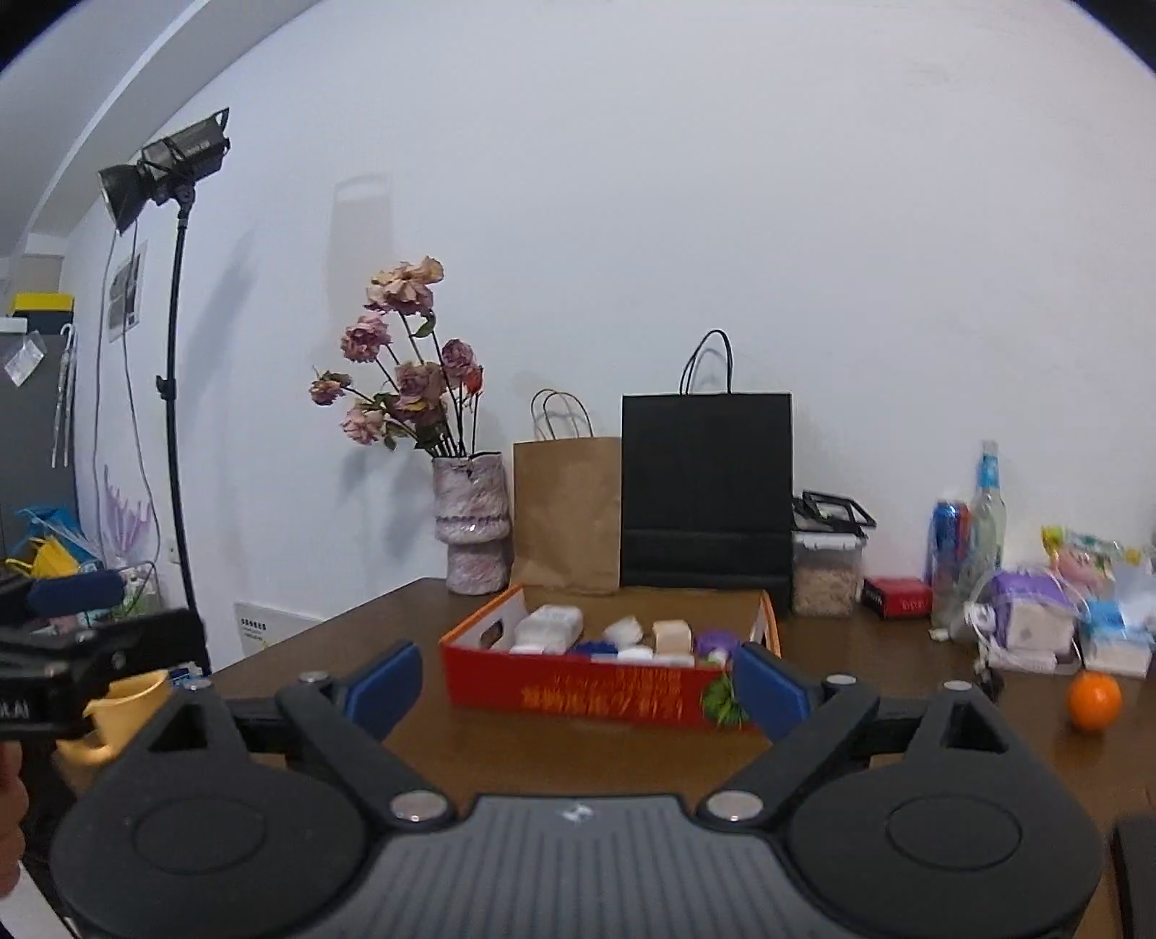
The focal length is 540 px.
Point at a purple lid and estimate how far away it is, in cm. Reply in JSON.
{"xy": [716, 641], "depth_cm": 62.1}
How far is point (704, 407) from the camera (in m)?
0.74
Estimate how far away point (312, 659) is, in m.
0.64
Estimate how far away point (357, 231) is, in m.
1.01
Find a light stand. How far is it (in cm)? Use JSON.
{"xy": [170, 388], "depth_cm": 82.7}
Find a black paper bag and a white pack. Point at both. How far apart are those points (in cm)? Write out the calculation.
Black paper bag: at (705, 492), depth: about 75.5 cm
White pack: at (553, 625), depth: about 65.3 cm
Difference in the image plane: about 27.1 cm
Depth difference = 75.5 - 65.3 = 10.2 cm
Total distance = sqrt(difference in the image plane^2 + depth difference^2) = sqrt(27.1^2 + 10.2^2) = 29.0 cm
